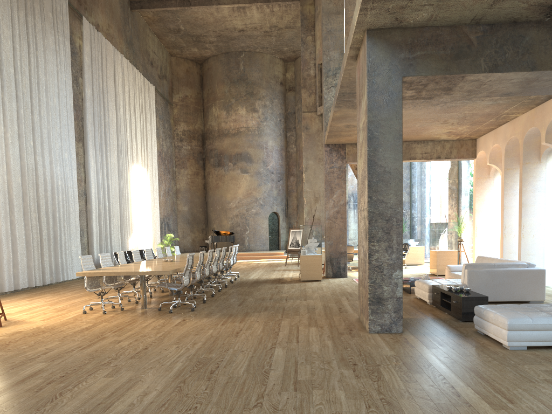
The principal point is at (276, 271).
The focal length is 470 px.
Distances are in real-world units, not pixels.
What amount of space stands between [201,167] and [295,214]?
6.36 metres

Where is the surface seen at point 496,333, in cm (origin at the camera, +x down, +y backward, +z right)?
(72, -547, 254)

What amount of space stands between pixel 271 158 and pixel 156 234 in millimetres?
8565

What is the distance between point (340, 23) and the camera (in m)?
13.3

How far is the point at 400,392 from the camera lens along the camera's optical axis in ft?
12.8

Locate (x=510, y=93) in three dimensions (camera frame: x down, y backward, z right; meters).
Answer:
(-2.55, -6.80, 3.37)

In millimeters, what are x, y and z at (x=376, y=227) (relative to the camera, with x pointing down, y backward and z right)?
(-558, -6109, 1296)

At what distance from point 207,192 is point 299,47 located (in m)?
9.70

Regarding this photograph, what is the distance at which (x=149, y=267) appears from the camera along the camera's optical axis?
8763 mm

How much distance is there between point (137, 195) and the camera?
811 inches

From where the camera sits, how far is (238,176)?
2713cm

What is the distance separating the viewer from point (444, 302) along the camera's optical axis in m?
7.85

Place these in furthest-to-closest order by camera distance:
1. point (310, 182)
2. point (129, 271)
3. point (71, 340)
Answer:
point (310, 182)
point (129, 271)
point (71, 340)

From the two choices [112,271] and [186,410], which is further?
[112,271]

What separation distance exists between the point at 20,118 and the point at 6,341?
8104 millimetres

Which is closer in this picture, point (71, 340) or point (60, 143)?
point (71, 340)

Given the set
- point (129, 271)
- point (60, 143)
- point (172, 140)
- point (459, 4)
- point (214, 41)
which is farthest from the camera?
point (172, 140)

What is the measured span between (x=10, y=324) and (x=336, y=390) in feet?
19.1

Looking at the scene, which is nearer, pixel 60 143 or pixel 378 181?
pixel 378 181

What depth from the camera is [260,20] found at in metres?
22.8

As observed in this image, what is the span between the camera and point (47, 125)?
13.4 m

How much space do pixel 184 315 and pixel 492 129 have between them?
9.23 m

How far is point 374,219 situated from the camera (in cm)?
610
